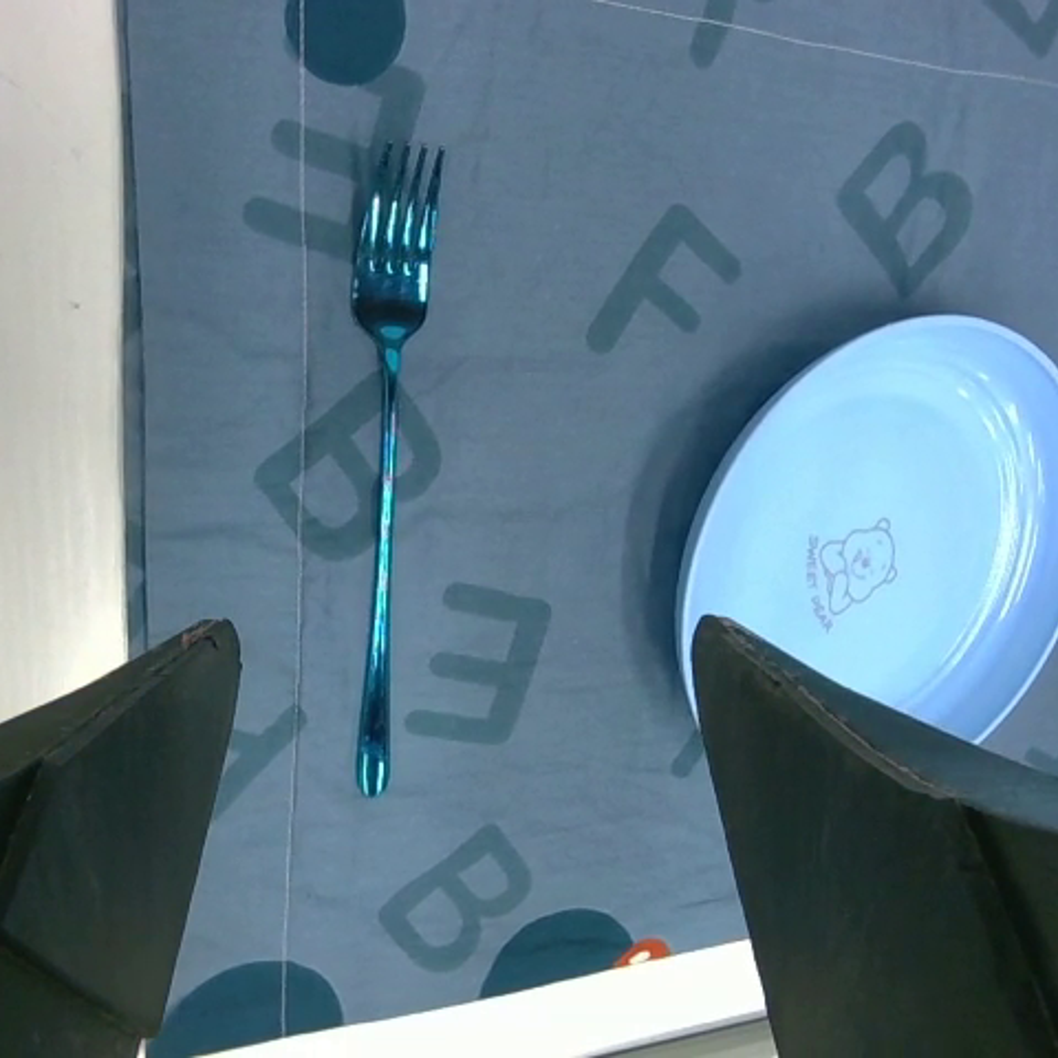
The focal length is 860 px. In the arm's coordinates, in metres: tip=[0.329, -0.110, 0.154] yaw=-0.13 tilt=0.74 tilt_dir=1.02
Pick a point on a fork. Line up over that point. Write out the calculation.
Fork: pixel (393, 241)
Going straight down, the gripper lands at: (316, 510)
Offset right in the image ≈ 0.025 m
Offset up in the image ≈ 0.082 m
Image right, in the arm's axes = (cos(yaw), sin(yaw)) = (cos(-0.13), sin(-0.13)) = (0.992, -0.130)
Image up, in the arm's axes = (-sin(yaw), cos(yaw)) = (0.130, 0.992)
Move = offset right × image right + offset up × image up = 0.025 × (0.992, -0.130) + 0.082 × (0.130, 0.992) = (0.035, 0.078) m
New position = tip + move = (0.329, -0.110) + (0.035, 0.078) = (0.364, -0.032) m
Distance to move = √(0.035² + 0.078²) = 0.085 m
Lined up to begin with (within 0.02 m)? 0.085 ≥ 0.02, so no
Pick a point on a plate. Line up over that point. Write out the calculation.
Plate: pixel (893, 527)
Going straight down, the gripper lands at: (316, 510)
Offset right in the image ≈ 0.234 m
Offset up in the image ≈ -0.023 m
Image right, in the arm's axes = (cos(yaw), sin(yaw)) = (cos(-0.13), sin(-0.13)) = (0.992, -0.130)
Image up, in the arm's axes = (-sin(yaw), cos(yaw)) = (0.130, 0.992)
Move = offset right × image right + offset up × image up = 0.234 × (0.992, -0.130) + (-0.023) × (0.130, 0.992) = (0.229, -0.053) m
New position = tip + move = (0.329, -0.110) + (0.229, -0.053) = (0.558, -0.163) m
Distance to move = √(0.229² + (-0.053)²) = 0.235 m
Lined up to begin with (within 0.02 m)? 0.235 ≥ 0.02, so no
